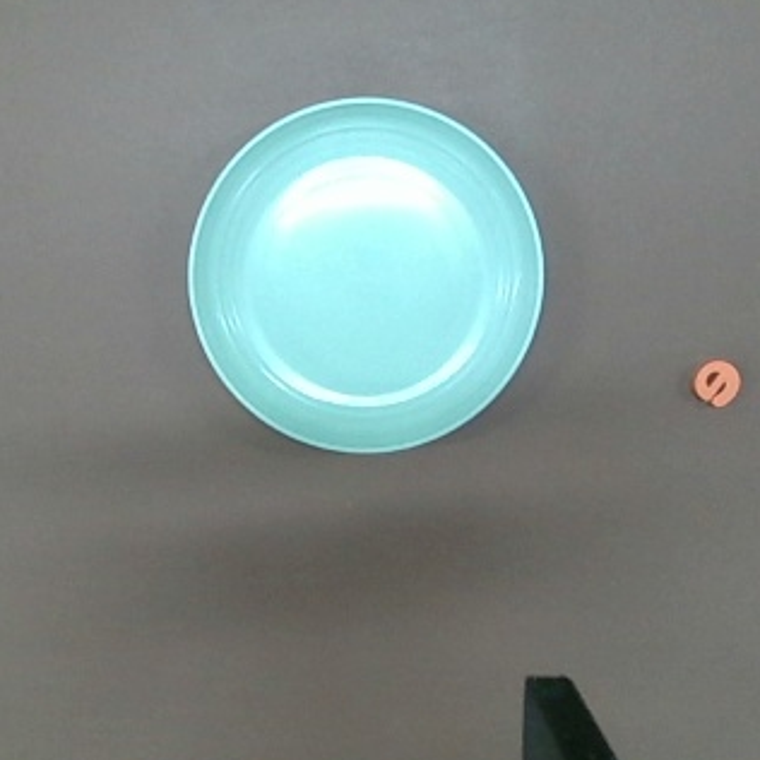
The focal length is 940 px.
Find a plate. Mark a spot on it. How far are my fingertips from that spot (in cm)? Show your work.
Where the fingertips would meet: pixel (252, 697), depth: about 16.4 cm
Plate: pixel (364, 285), depth: about 53.9 cm
Forward = object depth - fingertip depth = 53.9 - 16.4 = 37.5 cm
Right of the fingertips: about 4.1 cm
Down from the fingertips: about -9.7 cm
Total distance = sqrt(forward^2 + right^2 + down^2) = sqrt(37.5^2 + 4.1^2 + (-9.7)^2) = 39.0 cm
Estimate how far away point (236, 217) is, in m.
0.529
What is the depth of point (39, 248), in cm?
54.9
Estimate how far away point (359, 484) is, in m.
0.557
